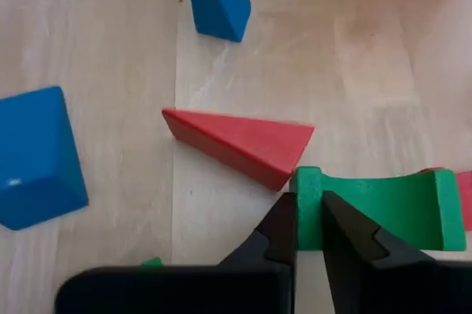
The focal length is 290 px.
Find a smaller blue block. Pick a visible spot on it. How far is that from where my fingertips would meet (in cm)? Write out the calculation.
Where the fingertips would meet: at (306, 203), depth ~ 10.9 cm
Smaller blue block: at (221, 12), depth ~ 14.9 cm
Ahead = object depth - fingertip depth = 14.9 - 10.9 = 4.0 cm
Right of the fingertips ~ -4.0 cm
Down from the fingertips ~ -9.2 cm
Total distance = sqrt(ahead**2 + right**2 + down**2) = sqrt(4.0**2 + (-4.0)**2 + (-9.2)**2) = 10.8 cm
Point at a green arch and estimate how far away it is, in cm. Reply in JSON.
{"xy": [384, 209], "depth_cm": 11.7}
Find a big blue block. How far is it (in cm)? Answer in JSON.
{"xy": [34, 161], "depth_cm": 11.2}
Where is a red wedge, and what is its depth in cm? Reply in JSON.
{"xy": [241, 145], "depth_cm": 11.8}
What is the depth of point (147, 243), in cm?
12.7
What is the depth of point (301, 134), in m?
0.123
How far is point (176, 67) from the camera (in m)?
0.156
